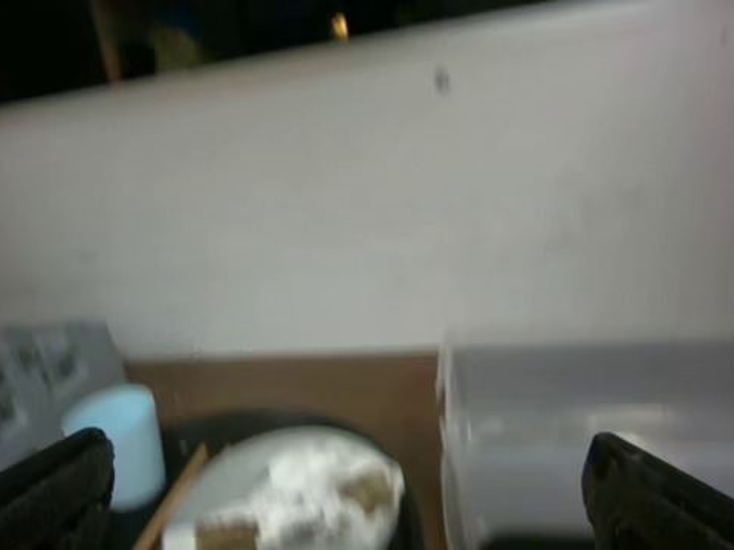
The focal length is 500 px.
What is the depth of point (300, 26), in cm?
57.7
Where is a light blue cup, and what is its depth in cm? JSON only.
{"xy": [116, 411], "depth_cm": 46.5}
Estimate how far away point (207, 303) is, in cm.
71.3
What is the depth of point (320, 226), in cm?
64.2
